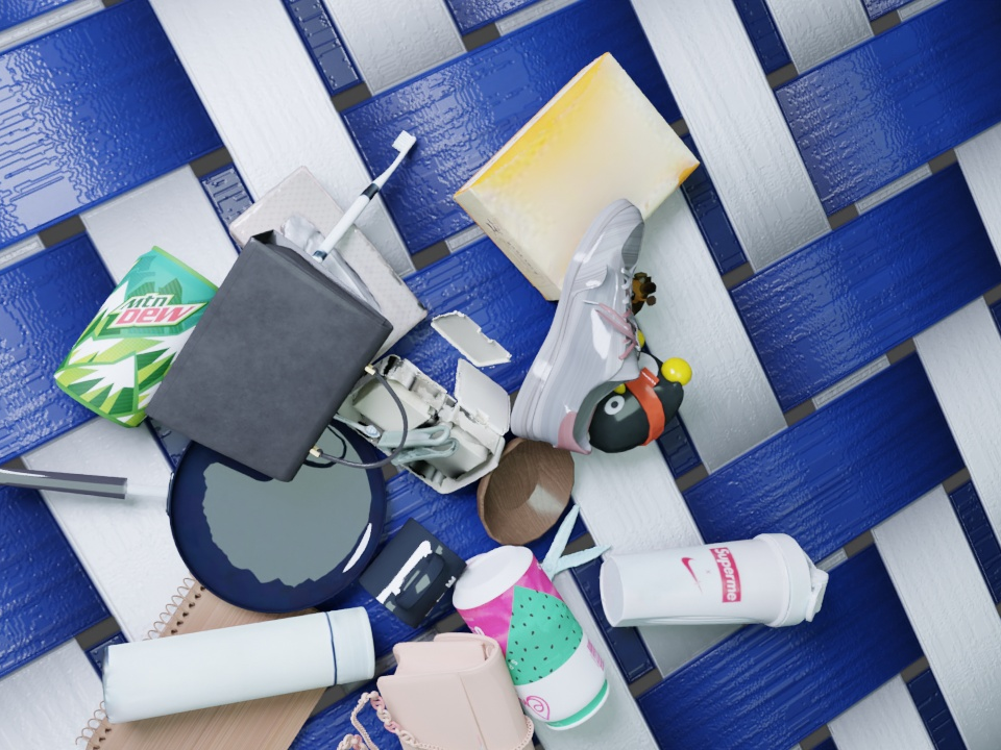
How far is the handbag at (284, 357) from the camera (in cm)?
81.3
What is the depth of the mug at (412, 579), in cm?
88.7
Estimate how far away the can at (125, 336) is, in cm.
83.0
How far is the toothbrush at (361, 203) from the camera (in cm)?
87.2
